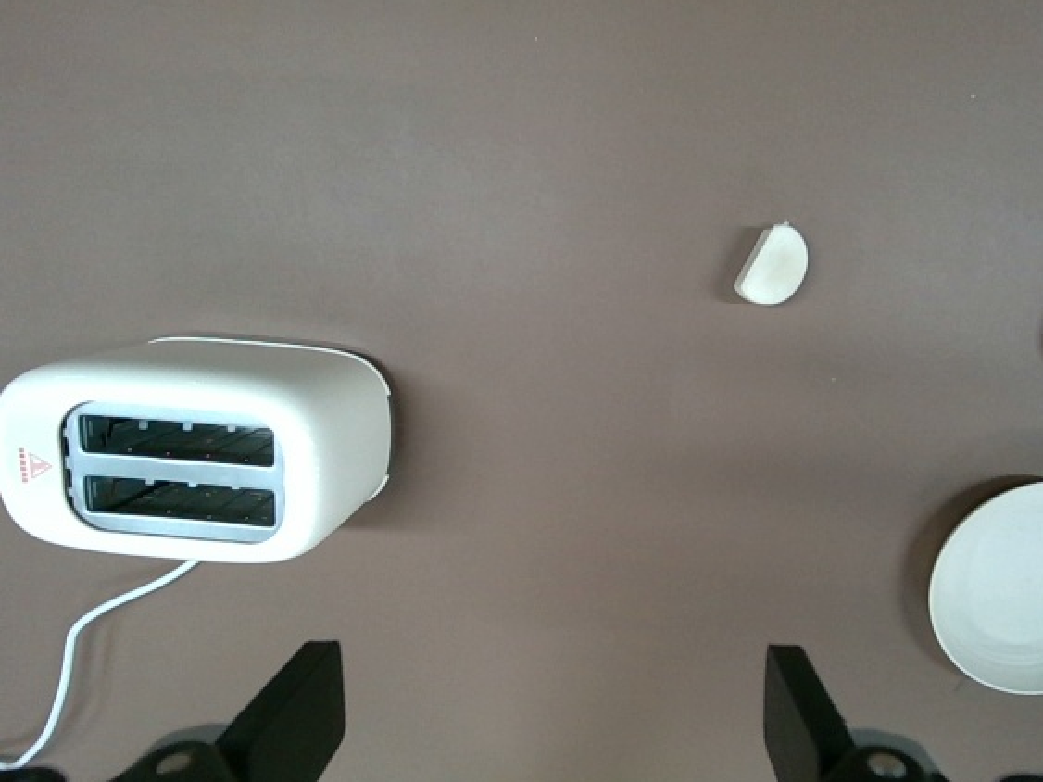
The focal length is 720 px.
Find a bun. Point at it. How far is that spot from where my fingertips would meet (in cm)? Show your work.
Where the fingertips would meet: at (553, 687), depth ≈ 16.4 cm
Bun: at (773, 265), depth ≈ 55.2 cm
Forward = object depth - fingertip depth = 55.2 - 16.4 = 38.8 cm
Right of the fingertips ≈ 14.5 cm
Down from the fingertips ≈ -17.8 cm
Straight-line distance = √(forward² + right² + down²) = √(38.8² + 14.5² + (-17.8)²) = 45.1 cm
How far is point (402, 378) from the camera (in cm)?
61.1
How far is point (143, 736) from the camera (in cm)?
68.2
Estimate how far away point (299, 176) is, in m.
0.579
